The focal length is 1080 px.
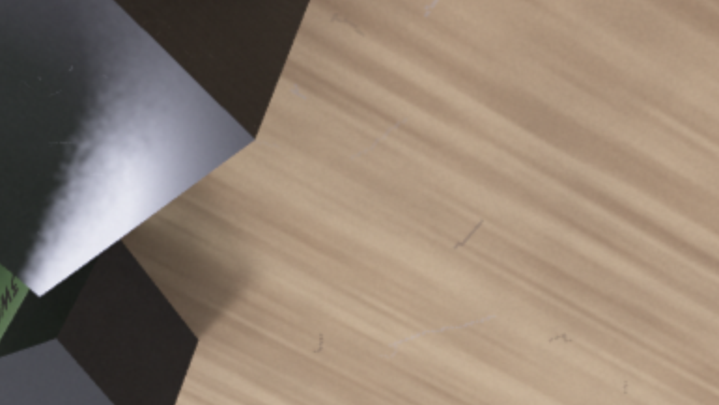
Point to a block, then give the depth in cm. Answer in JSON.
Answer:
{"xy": [49, 66], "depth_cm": 16.4}

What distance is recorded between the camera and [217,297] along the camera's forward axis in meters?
0.274

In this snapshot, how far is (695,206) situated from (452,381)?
80 millimetres

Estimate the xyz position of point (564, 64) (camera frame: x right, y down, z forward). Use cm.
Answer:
(4.2, -2.8, 22.3)

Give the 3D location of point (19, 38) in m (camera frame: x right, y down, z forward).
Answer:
(-0.051, -0.025, 0.162)

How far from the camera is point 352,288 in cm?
26.6

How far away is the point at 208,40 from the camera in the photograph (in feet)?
0.561

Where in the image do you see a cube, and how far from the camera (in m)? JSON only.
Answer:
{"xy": [83, 374], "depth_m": 0.239}

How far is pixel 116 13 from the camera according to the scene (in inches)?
6.20

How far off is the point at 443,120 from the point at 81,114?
90mm

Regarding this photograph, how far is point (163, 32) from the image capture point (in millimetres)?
162

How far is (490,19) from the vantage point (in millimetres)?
219

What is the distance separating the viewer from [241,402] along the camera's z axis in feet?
0.972

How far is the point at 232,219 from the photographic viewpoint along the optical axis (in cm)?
25.9
